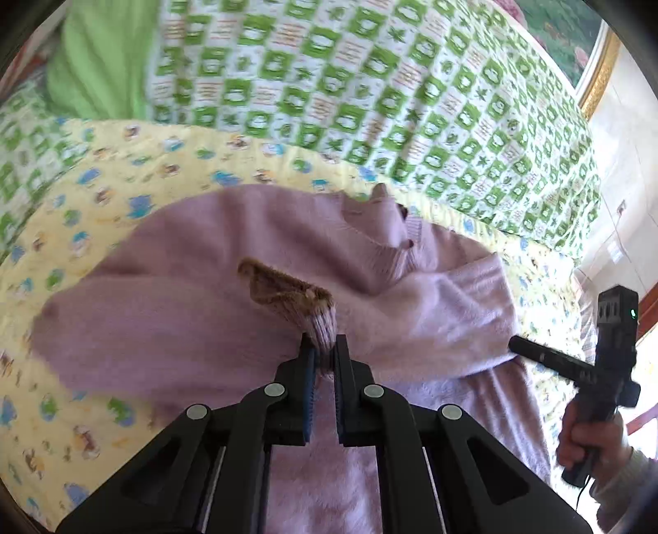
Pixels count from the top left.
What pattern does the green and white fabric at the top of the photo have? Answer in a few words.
Checked squares with cartoon faces
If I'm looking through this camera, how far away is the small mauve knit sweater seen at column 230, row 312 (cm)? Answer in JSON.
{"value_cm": 18.7}
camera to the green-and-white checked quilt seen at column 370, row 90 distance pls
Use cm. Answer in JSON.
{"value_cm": 27.8}
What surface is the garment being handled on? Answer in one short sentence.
It is lying on a pale yellow fabric printed with small colourful figures.
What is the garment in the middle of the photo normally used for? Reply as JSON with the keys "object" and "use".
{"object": "sweater", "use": "worn on the upper body to keep warm"}
